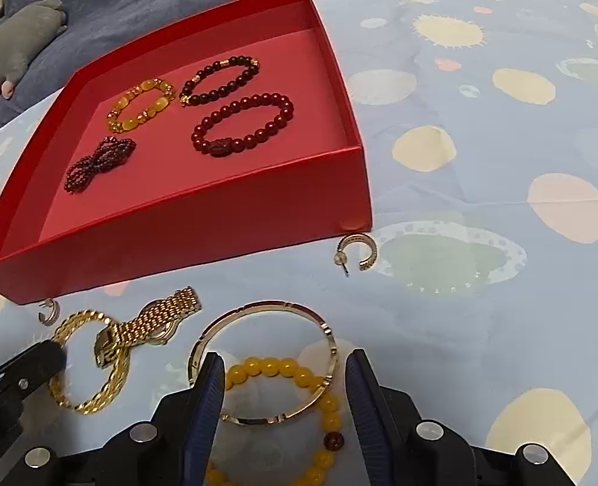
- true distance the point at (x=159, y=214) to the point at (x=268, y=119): 11.8 centimeters
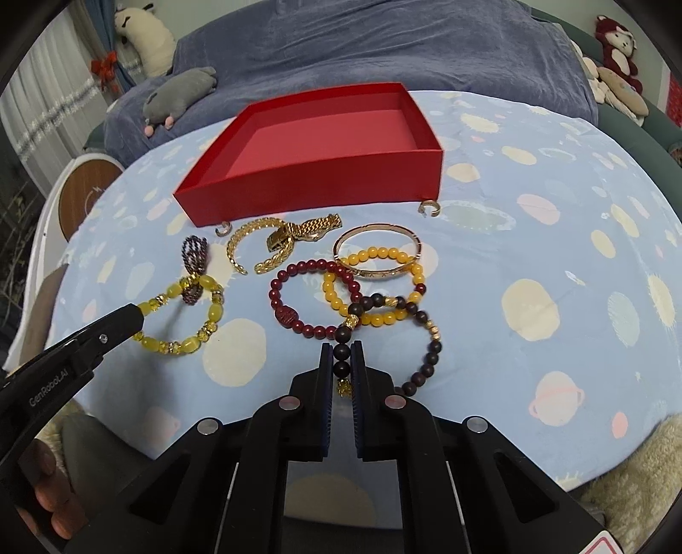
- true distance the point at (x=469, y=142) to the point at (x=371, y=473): 34.3 centimeters
